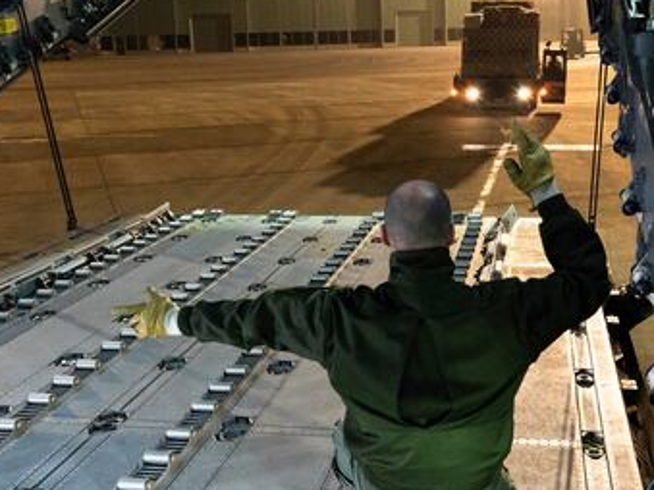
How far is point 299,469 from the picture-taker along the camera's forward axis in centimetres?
306

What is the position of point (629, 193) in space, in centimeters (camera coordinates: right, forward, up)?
(163, 421, 28)

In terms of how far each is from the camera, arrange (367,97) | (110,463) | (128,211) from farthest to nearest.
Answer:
(367,97), (128,211), (110,463)

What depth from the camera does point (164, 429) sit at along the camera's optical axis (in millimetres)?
3421

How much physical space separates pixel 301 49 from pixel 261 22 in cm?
162

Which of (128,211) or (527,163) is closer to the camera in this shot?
(527,163)

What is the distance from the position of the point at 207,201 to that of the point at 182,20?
19.2m

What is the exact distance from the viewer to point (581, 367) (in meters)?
3.62

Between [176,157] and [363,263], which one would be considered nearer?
[363,263]

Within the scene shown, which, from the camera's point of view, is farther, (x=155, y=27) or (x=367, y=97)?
(x=155, y=27)

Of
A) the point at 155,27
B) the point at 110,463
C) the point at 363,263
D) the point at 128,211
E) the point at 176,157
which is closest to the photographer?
the point at 110,463

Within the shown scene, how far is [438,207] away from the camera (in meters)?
2.21

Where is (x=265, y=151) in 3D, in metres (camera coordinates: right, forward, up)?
(-0.96, 12.94, 1.48)

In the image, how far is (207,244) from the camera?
5.97 metres

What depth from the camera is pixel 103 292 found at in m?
5.05

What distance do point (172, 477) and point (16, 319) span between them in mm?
2139

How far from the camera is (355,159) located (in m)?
12.1

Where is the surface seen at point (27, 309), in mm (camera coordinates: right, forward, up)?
(-1733, 4935, -376)

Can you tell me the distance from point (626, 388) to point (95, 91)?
1775 centimetres

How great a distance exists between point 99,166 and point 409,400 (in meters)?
10.9

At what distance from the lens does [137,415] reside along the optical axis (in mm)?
3541

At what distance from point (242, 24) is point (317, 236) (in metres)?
23.3

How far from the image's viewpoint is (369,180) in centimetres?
1096
